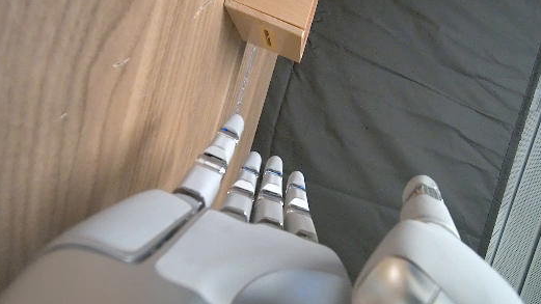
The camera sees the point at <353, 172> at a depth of 677 mm.
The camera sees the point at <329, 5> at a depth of 695 mm.
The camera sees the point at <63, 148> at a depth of 133 mm.
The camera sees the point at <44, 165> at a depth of 126 mm.
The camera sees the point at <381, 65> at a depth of 687 mm.
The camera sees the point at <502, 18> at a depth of 690 mm.
